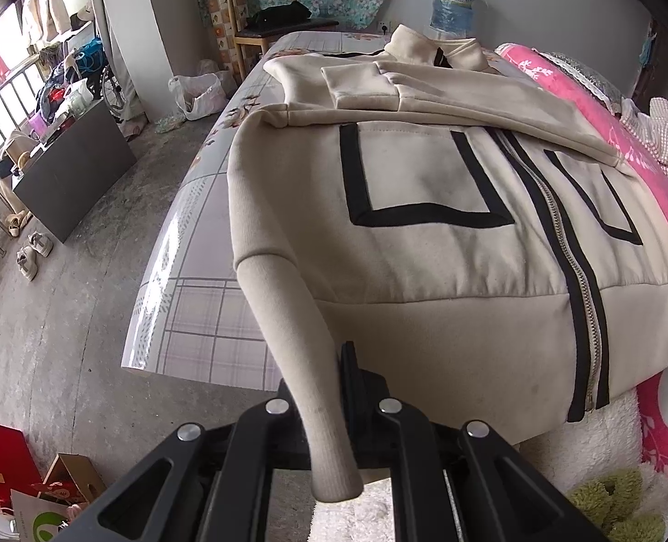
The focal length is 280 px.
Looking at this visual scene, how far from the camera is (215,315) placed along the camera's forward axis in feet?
0.486

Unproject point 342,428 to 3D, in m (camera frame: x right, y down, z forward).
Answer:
(0.003, 0.043, 0.069)

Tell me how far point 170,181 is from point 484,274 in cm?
114.7

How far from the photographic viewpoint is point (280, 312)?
0.305 feet

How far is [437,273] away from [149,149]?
1506 millimetres

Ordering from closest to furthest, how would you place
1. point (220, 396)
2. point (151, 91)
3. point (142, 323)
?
point (142, 323) → point (220, 396) → point (151, 91)

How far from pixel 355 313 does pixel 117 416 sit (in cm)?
79.0

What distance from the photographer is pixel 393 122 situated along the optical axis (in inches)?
8.99

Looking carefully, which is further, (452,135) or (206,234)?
(452,135)

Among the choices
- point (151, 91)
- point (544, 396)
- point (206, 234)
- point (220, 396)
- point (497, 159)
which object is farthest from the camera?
point (151, 91)

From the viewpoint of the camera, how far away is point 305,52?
1.320ft

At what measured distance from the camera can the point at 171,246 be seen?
0.175 metres

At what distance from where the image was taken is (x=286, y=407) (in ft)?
0.245

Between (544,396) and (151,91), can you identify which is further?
(151,91)

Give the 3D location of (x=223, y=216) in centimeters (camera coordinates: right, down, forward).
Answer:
(-7.7, -3.9, 18.4)

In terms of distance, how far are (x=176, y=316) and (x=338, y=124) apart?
21.0cm

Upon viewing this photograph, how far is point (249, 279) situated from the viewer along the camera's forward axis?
0.104 meters

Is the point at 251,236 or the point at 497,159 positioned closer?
the point at 251,236

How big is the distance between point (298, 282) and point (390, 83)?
0.861 ft

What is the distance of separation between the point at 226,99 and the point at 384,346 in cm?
158.3

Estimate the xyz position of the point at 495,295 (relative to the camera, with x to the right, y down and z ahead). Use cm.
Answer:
(9.3, 1.3, 14.2)

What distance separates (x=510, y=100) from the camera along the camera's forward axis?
0.280 metres

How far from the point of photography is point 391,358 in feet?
0.426
